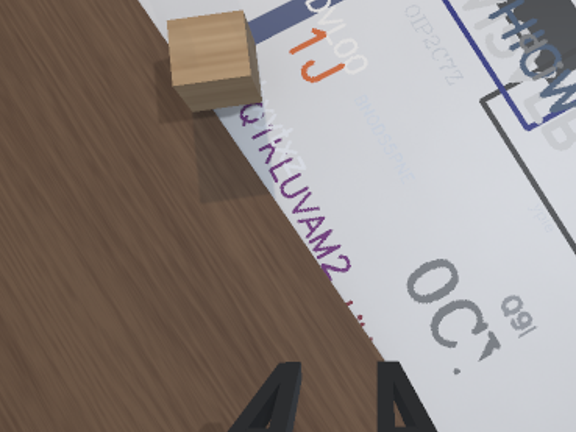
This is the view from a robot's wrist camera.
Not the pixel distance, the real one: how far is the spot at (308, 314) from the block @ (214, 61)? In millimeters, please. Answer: 85mm.
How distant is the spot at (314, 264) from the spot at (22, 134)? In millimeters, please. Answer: 111mm.
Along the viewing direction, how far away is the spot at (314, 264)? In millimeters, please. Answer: 201mm.
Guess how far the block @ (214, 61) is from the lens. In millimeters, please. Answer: 193mm.
